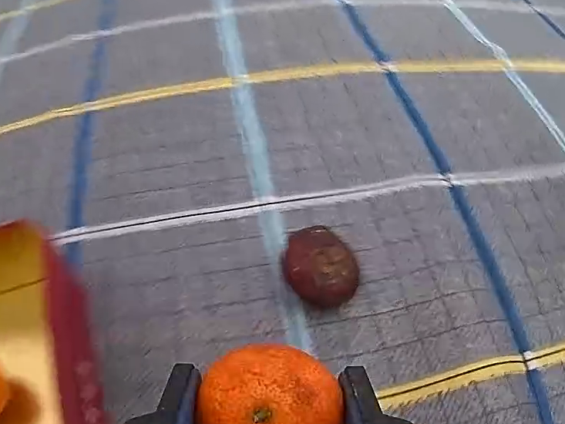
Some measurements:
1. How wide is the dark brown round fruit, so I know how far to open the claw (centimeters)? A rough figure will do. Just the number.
4
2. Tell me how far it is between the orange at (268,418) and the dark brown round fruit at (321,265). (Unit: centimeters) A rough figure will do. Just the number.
10
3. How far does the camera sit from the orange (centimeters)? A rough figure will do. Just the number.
10
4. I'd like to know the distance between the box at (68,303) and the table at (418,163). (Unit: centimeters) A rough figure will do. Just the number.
20
